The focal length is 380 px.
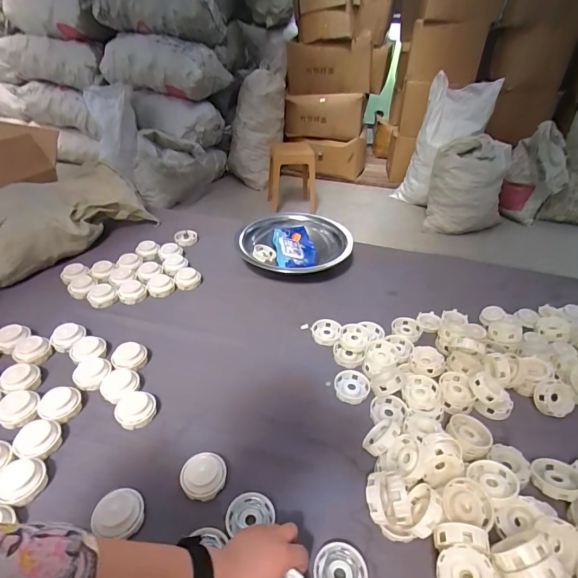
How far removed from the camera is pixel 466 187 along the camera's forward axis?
2279 millimetres

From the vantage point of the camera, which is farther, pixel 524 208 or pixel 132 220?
pixel 524 208

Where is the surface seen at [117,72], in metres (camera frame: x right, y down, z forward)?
(-0.907, -1.142, 2.012)

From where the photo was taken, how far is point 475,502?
47.3 centimetres

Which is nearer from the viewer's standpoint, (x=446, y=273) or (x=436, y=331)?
(x=436, y=331)

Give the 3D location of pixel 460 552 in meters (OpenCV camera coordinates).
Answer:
(0.187, 0.289, 0.417)

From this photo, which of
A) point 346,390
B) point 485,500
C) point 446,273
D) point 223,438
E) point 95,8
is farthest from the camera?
point 95,8

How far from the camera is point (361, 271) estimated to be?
0.990m

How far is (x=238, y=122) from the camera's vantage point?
223.2 centimetres

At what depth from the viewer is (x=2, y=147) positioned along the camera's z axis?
103.4cm

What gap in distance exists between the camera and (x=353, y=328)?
74.4 centimetres

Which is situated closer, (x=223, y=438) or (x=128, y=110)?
(x=223, y=438)

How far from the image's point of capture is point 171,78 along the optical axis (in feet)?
6.890

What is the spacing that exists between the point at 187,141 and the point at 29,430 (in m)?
1.885

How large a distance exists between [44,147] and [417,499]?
121.2 cm

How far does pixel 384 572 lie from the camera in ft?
1.477

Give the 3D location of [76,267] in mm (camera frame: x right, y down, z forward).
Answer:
(-487, -50, 870)

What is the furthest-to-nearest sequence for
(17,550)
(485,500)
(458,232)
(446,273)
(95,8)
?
(458,232), (95,8), (446,273), (485,500), (17,550)

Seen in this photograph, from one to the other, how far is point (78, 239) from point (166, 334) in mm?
381

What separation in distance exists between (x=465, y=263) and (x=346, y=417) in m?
0.577

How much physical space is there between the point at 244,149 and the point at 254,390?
2079 mm

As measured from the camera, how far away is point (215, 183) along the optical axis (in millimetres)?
2776

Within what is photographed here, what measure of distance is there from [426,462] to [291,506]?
0.190 meters
